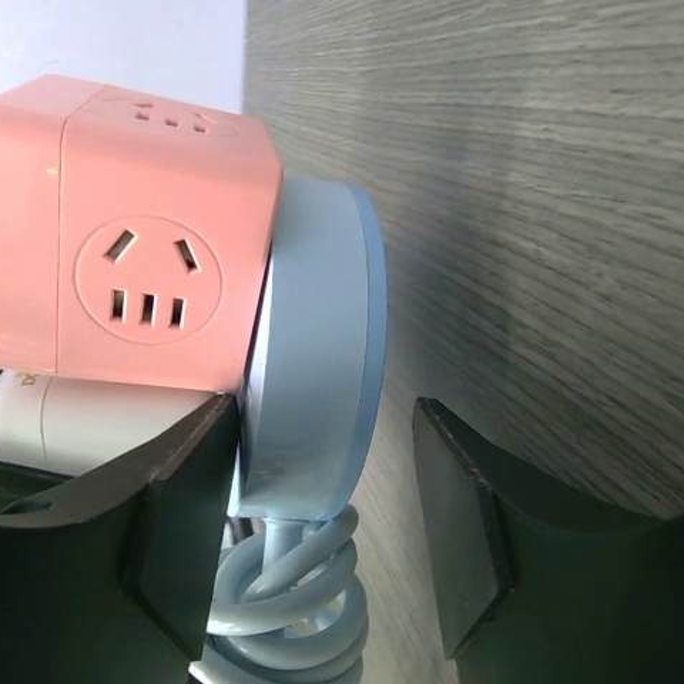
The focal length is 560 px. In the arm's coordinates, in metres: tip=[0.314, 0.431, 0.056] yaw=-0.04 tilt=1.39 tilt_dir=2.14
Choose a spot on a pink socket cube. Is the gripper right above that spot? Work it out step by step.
Pink socket cube: pixel (127, 203)
Spot straight below the gripper: (458, 406)
Error right in the image ≈ 0.033 m (measured parallel to the ground, though from here the point appears left of the landing spot)
Error up in the image ≈ 0.040 m
Image right, in the arm's axes = (cos(yaw), sin(yaw)) = (cos(-0.04), sin(-0.04)) = (0.999, -0.040)
Image up, in the arm's axes = (-sin(yaw), cos(yaw)) = (0.040, 0.999)
Move = error right × image right + error up × image up = 0.033 × (0.999, -0.040) + 0.040 × (0.040, 0.999) = (0.035, 0.039) m
Target = tip + move = (0.314, 0.431) + (0.035, 0.039) = (0.349, 0.470) m
Length of the move = √(0.035² + 0.039²) = 0.052 m
Lined up (within 0.02 m)? 0.052 ≥ 0.02, so no
